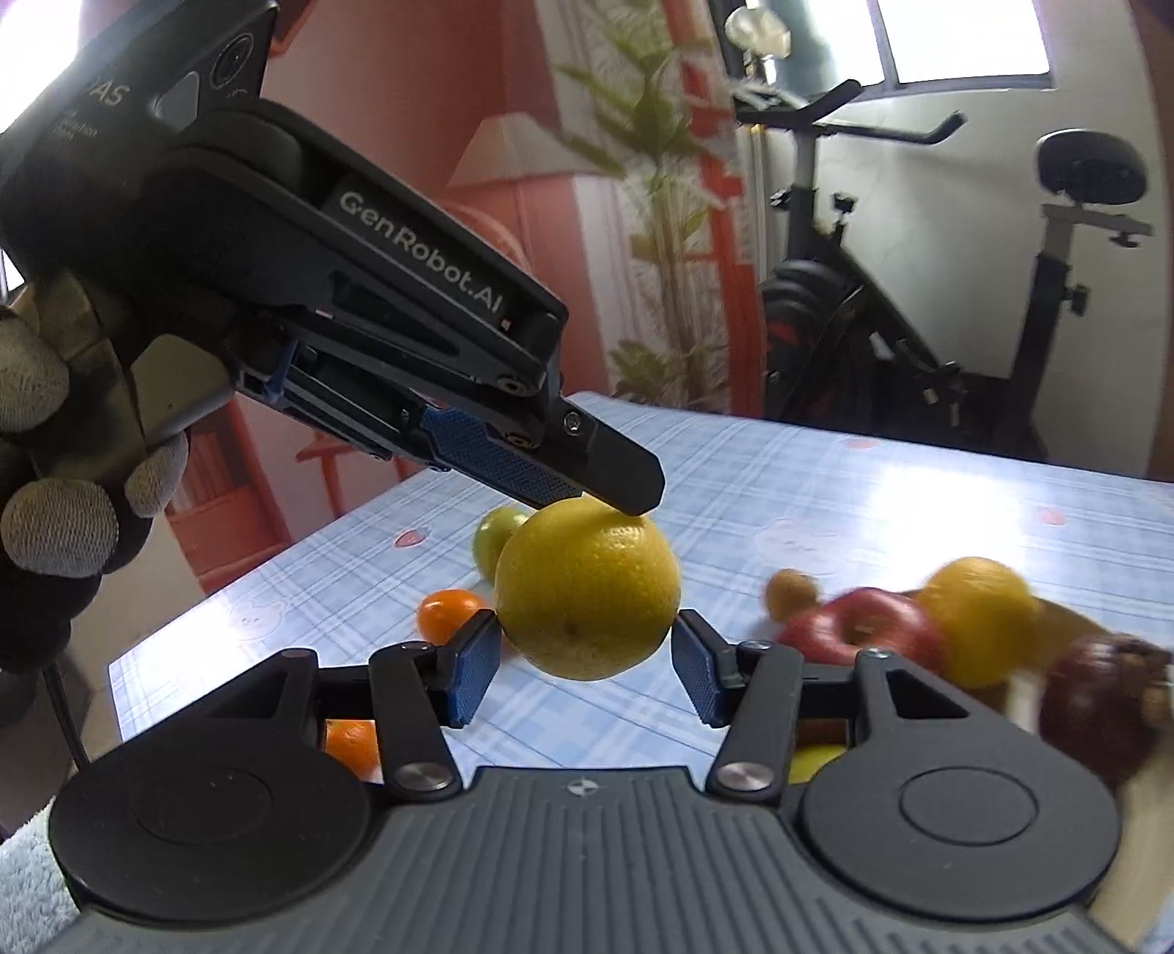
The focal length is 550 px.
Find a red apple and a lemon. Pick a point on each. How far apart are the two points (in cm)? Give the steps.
Red apple: pixel (866, 617), depth ~ 15.8 cm
Lemon: pixel (588, 577), depth ~ 11.4 cm
Difference in the image plane ~ 9.4 cm
Depth difference = 15.8 - 11.4 = 4.4 cm
Distance = sqrt(difference in the image plane**2 + depth difference**2) = sqrt(9.4**2 + 4.4**2) = 10.4 cm
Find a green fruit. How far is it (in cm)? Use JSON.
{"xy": [486, 538], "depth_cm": 30.5}
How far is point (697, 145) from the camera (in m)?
0.926
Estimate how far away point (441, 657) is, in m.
0.095
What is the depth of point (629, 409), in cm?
57.9
